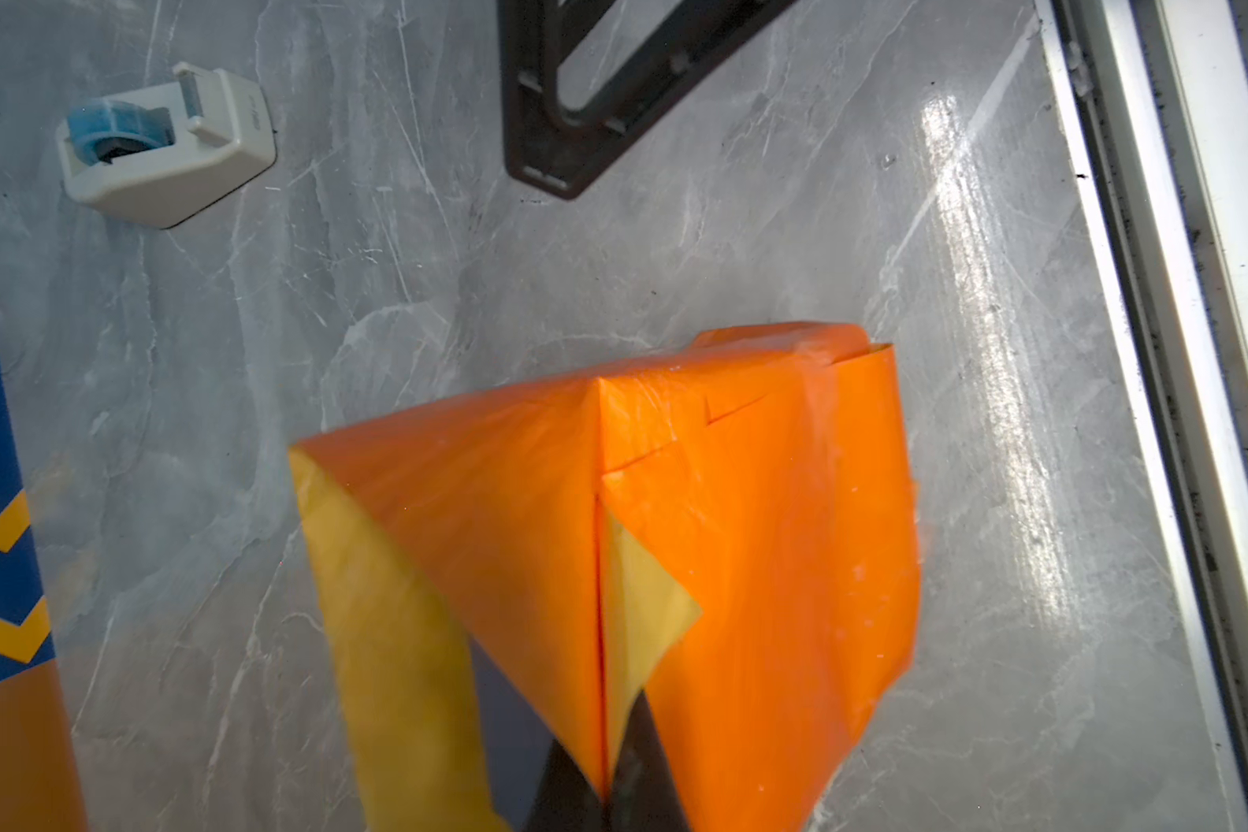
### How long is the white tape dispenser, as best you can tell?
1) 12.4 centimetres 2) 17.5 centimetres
1

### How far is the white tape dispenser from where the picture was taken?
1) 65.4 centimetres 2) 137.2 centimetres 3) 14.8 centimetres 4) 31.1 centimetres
4

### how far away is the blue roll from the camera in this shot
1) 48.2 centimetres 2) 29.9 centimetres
2

